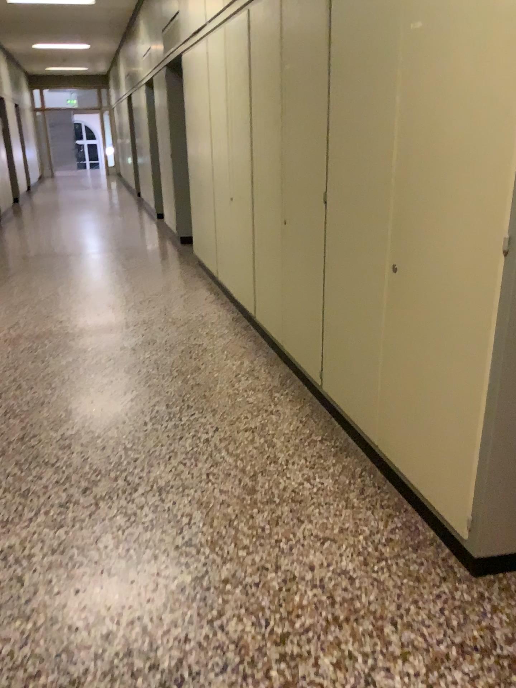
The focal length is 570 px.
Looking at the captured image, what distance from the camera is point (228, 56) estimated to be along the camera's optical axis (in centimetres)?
412

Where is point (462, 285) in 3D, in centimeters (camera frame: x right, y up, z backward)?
(62, 16, -173)

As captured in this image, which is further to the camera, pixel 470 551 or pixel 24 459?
pixel 24 459

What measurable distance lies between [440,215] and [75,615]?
174 centimetres

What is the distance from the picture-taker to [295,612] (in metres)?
1.83

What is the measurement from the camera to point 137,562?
2068mm

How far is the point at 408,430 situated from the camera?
7.13ft

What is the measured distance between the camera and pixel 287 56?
9.90 feet

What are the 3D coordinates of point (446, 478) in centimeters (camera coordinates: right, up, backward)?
(65, -49, -197)

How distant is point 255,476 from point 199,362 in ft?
4.45

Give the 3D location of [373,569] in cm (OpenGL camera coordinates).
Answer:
(41, -82, -200)

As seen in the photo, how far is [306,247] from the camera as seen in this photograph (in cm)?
297

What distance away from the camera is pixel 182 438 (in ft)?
9.48

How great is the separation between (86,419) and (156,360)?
2.74 ft

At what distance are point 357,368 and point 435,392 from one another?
0.63m

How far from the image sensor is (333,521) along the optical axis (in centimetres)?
225

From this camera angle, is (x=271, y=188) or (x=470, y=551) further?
(x=271, y=188)

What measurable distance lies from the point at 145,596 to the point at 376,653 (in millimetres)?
765

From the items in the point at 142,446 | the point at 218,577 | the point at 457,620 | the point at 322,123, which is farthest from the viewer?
the point at 142,446

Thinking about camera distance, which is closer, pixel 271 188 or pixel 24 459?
pixel 24 459

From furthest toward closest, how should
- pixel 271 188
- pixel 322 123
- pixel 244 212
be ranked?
1. pixel 244 212
2. pixel 271 188
3. pixel 322 123

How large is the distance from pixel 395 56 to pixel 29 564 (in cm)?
225

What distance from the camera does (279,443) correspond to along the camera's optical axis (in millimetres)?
2812
